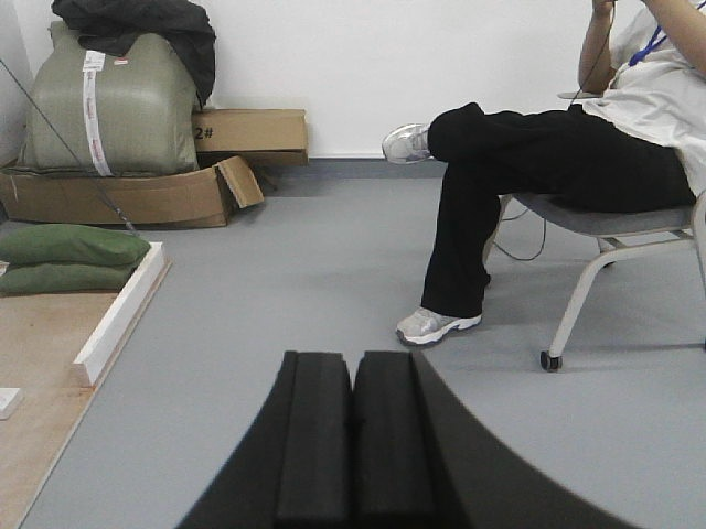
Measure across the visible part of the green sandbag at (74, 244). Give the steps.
Actual size ≈ 12.0 cm
Edge pixels: (74, 262), (75, 225)
Size in the image = √((75 - 74)² + (262 - 225)²) = 37 px
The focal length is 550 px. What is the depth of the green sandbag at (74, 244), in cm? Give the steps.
Distance = focal length · actual size / size in the image = 550 · 12.0 / 37 = 178.4 cm
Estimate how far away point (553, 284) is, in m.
1.857
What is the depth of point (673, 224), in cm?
135.7
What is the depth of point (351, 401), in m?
0.106
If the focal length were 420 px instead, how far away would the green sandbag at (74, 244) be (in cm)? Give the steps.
Distance = focal length · actual size / size in the image = 420 · 12.0 / 37 = 136.2 cm
